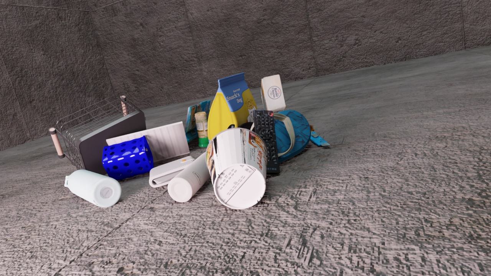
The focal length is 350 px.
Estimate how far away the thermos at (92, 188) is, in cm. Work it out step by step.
Edge pixels: (66, 175), (119, 198)
Physical size parallel to the image plane ≈ 13.7 cm
Apparent size = √((119 - 66)² + (198 - 175)²) = 58 px
Distance from the camera = focal length · physical size / apparent size = 350 · 13.7 / 58 = 82.7 cm
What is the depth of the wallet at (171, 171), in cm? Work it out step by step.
Edge pixels: (149, 175), (194, 159)
Physical size parallel to the image plane ≈ 11.5 cm
Apparent size = √((194 - 149)² + (175 - 159)²) = 48 px
Distance from the camera = focal length · physical size / apparent size = 350 · 11.5 / 48 = 83.9 cm
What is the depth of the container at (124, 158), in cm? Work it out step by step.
Edge pixels: (102, 165), (151, 152)
Physical size parallel to the image plane ≈ 13.8 cm
Apparent size = √((151 - 102)² + (165 - 152)²) = 51 px
Distance from the camera = focal length · physical size / apparent size = 350 · 13.8 / 51 = 94.7 cm
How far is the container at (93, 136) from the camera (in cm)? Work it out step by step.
Edge pixels: (125, 96), (69, 160)
Physical size parallel to the image plane ≈ 25.1 cm
Apparent size = √((125 - 69)² + (160 - 96)²) = 85 px
Distance from the camera = focal length · physical size / apparent size = 350 · 25.1 / 85 = 103.4 cm
